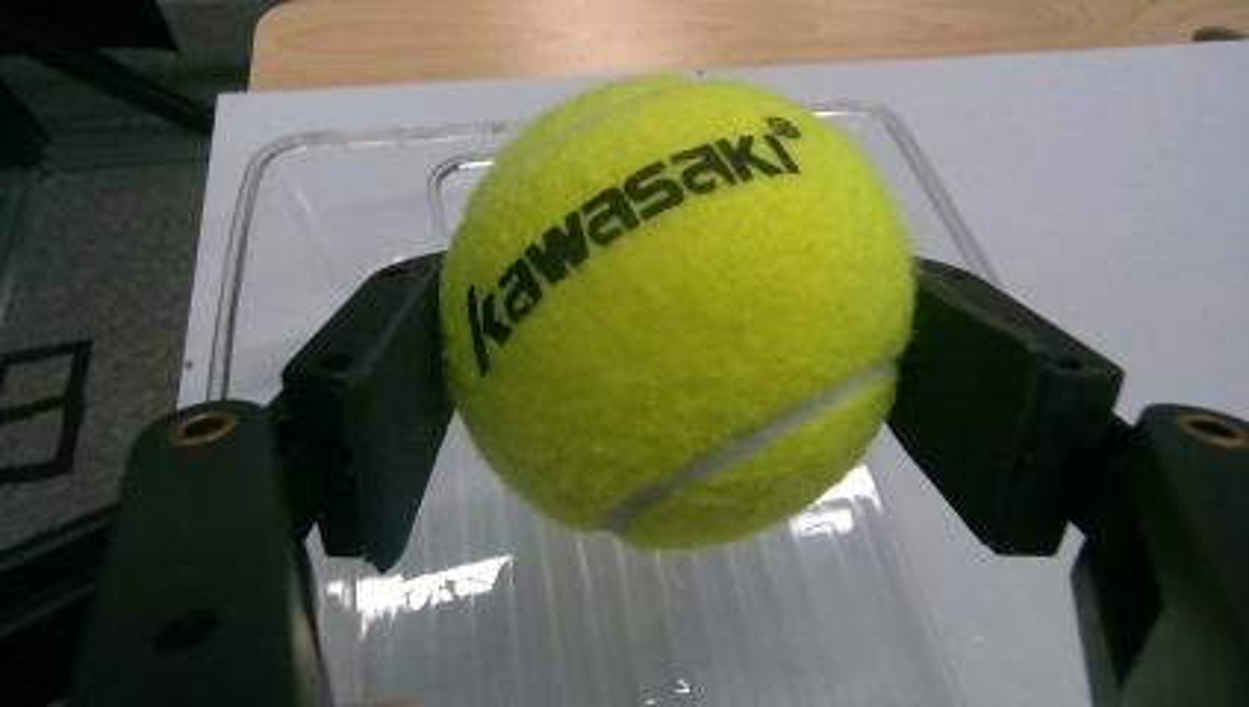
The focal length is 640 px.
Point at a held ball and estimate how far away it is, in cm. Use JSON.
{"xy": [678, 310], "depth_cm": 6.0}
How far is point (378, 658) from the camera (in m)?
0.15
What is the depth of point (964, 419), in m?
0.08
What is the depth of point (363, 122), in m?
0.26
